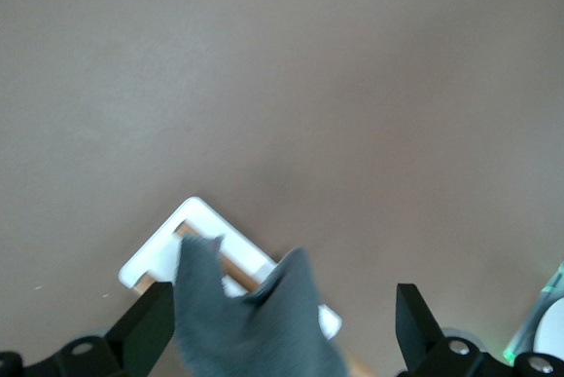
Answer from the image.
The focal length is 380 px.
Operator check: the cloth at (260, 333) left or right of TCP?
Left.
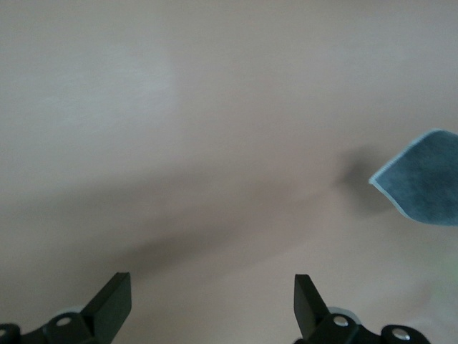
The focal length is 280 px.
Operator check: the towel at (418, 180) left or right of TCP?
Right.
